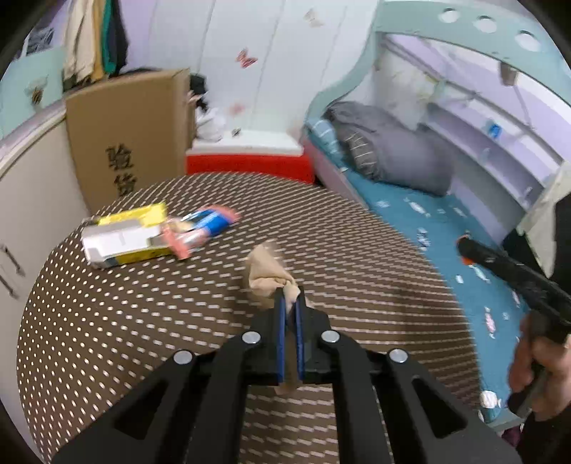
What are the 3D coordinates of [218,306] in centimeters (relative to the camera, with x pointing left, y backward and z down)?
(6.0, -17.8, 6.0)

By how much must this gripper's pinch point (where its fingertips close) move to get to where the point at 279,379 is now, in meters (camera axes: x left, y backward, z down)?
(0.002, 0.068, 0.013)

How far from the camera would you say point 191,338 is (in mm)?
152

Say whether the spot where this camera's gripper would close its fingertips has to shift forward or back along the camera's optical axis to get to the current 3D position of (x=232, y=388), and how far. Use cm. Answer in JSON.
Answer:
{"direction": "back", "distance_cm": 8.2}

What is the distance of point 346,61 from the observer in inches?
43.29

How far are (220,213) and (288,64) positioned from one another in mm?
1354

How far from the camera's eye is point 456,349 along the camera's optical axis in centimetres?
18.7

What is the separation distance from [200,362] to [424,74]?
2.196 m

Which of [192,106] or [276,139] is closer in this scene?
[192,106]

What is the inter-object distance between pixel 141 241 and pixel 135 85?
24.19 inches

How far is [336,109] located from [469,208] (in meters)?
1.301

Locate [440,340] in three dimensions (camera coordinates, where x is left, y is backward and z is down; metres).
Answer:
(-0.184, -0.195, 0.123)

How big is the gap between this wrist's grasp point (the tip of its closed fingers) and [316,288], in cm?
9.2

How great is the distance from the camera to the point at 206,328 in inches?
6.36

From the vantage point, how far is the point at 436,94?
1.334 m

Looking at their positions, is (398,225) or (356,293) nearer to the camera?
(356,293)

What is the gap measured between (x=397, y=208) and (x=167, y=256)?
3.358 feet

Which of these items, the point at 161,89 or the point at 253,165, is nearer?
the point at 161,89

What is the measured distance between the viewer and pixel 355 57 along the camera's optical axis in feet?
3.537

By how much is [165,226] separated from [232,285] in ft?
0.283

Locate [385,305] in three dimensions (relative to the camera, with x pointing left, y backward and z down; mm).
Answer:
(-109, -219, 75)

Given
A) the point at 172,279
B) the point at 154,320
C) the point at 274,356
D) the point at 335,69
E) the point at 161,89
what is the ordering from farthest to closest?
1. the point at 335,69
2. the point at 161,89
3. the point at 172,279
4. the point at 154,320
5. the point at 274,356

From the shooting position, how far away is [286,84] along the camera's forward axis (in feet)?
3.827

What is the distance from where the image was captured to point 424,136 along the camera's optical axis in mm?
1153

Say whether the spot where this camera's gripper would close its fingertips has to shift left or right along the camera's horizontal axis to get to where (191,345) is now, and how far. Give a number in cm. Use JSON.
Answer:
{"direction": "left", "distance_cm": 7.7}

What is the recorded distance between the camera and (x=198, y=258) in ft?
0.678

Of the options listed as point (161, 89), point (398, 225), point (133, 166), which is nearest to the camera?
point (161, 89)
